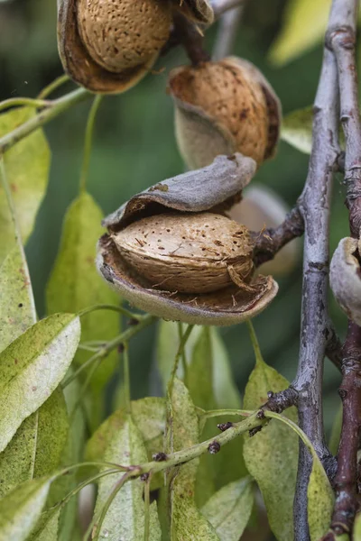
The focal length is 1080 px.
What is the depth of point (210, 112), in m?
0.302
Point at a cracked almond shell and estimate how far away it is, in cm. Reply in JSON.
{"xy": [181, 201], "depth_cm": 25.0}
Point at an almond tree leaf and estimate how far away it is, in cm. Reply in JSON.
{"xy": [84, 288], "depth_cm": 31.8}
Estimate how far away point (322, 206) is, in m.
0.273
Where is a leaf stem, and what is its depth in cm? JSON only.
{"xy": [88, 141], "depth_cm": 32.3}
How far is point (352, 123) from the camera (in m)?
0.272
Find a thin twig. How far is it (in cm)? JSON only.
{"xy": [314, 282], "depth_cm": 25.8}
